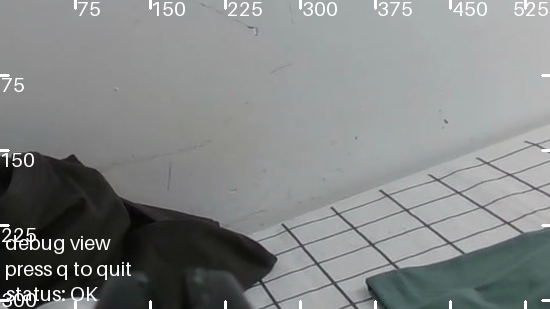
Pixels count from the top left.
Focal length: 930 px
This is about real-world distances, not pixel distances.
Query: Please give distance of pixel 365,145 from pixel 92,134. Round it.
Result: 27 centimeters
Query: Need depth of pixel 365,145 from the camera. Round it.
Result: 92 centimeters
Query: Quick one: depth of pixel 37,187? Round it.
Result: 72 centimeters
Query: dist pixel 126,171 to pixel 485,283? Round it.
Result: 35 centimeters
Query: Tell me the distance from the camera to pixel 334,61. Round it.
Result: 88 centimeters
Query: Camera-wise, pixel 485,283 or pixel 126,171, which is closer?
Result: Pixel 485,283
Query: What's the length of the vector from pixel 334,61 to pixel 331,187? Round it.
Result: 13 centimeters
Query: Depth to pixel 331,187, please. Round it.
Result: 92 centimeters
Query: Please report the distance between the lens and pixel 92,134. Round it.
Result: 82 centimeters
